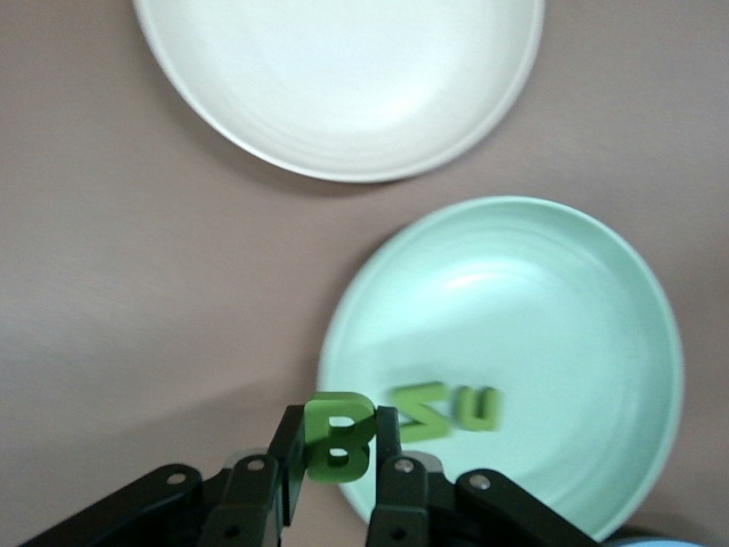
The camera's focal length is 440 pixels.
Query: How far does the surface at (630, 266) sit from the surface at (538, 356)? Give it in meters. Digits only.
Result: 0.070
Query: How far does the surface at (180, 270) sit from the surface at (427, 324)? Give it in meters. Digits only.
Result: 0.134
Query: How far does the surface at (461, 168) sit from the surface at (82, 527)? Give it in meters. Digits only.
Result: 0.225
Query: What's the depth of the surface at (82, 527) in this frame? Give it in meters. Digits only.
Result: 0.091
Query: Let me know the depth of the surface at (630, 266). Give it in meters. Digits only.
Result: 0.237
Query: What's the z-distance of the surface at (608, 427) from the camera? Give it in meters. Digits only.
Result: 0.256
Query: distance camera the surface at (538, 356)
Give it in meters. Digits only.
Result: 0.253
Query: What's the camera's distance to the surface at (180, 270)? Give it in meters. Digits only.
Result: 0.228
